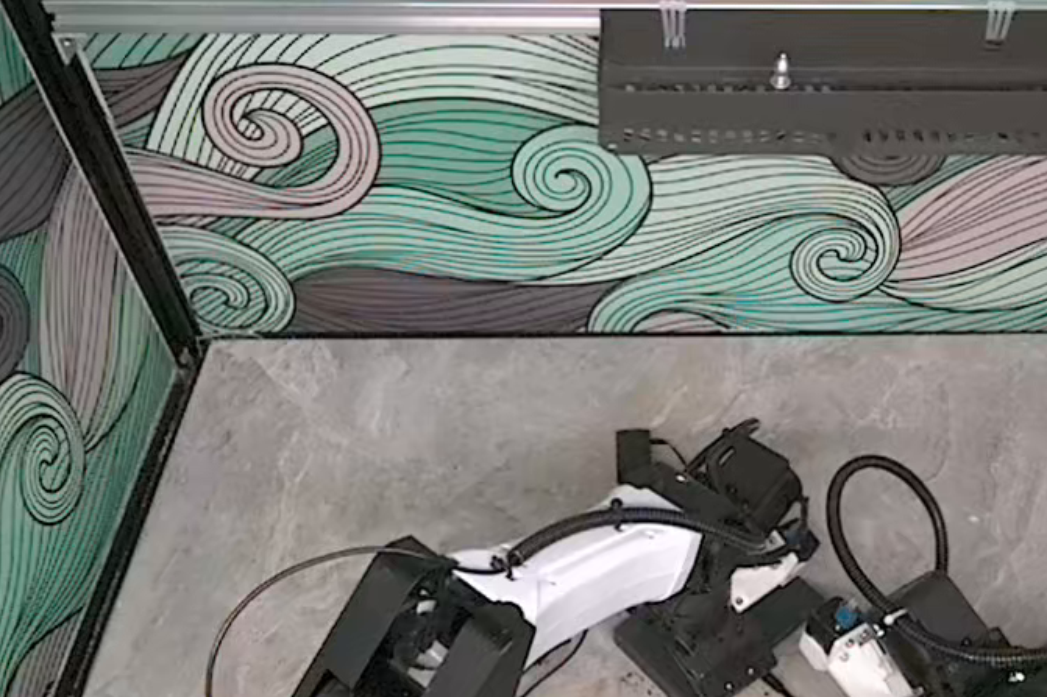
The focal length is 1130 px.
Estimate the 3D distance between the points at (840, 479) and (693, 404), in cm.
39.6
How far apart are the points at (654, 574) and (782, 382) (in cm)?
56.7
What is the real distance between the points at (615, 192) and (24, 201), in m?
0.537
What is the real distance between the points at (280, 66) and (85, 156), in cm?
21.3
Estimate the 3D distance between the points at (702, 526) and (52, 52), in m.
0.739
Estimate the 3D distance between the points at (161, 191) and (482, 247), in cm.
32.6
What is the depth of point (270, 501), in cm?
110.6
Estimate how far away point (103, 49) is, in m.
1.025
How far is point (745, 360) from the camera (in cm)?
123.4
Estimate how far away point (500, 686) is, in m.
0.547
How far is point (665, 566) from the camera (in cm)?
70.6
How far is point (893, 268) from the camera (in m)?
1.235
